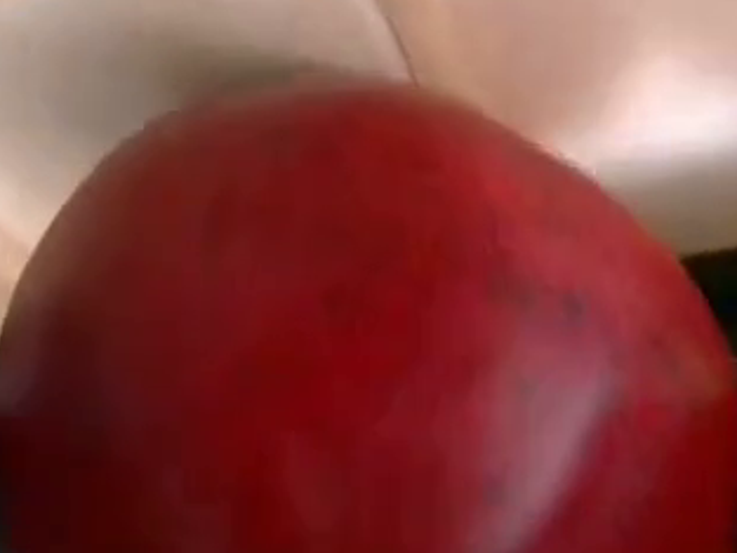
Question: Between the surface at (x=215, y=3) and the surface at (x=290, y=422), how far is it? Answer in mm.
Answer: 56 millimeters

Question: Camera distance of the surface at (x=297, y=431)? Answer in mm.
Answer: 62 millimeters

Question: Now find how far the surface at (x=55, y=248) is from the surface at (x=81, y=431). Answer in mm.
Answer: 20 millimeters

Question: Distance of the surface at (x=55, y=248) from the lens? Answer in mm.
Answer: 75 millimeters

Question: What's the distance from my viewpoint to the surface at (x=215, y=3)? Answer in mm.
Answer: 93 millimeters

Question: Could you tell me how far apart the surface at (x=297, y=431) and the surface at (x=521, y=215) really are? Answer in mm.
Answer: 27 millimeters

